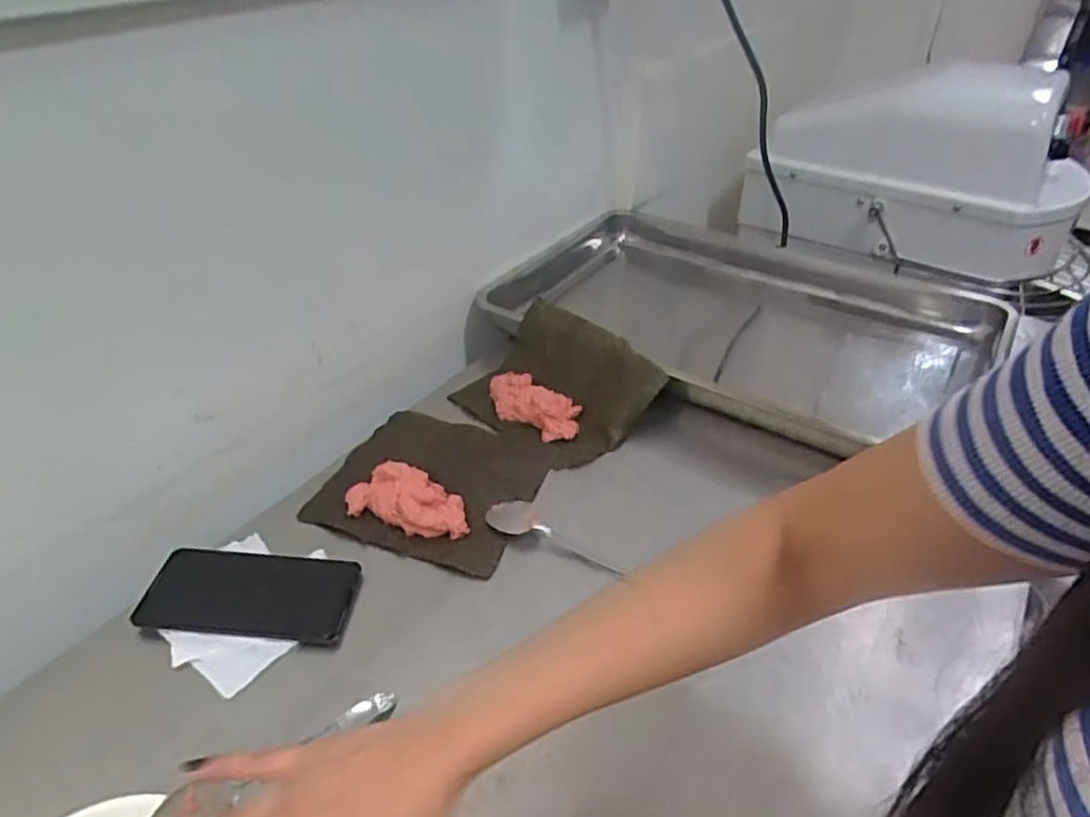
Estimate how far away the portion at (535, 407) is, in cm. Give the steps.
Edges: (489, 383), (579, 429)
Actual size across the view ~ 11.0 cm
Size in pixels = sqrt((579 - 489)**2 + (429 - 383)**2) = 101 px
Focal length ~ 690 px
Distance = focal length * actual size / size in pixels = 690 * 11.0 / 101 = 75.1 cm
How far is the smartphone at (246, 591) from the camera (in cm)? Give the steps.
Edges: (150, 582), (355, 604)
Actual size across the view ~ 16.9 cm
Size in pixels = sqrt((355 - 150)**2 + (604 - 582)**2) = 206 px
Distance = focal length * actual size / size in pixels = 690 * 16.9 / 206 = 56.6 cm
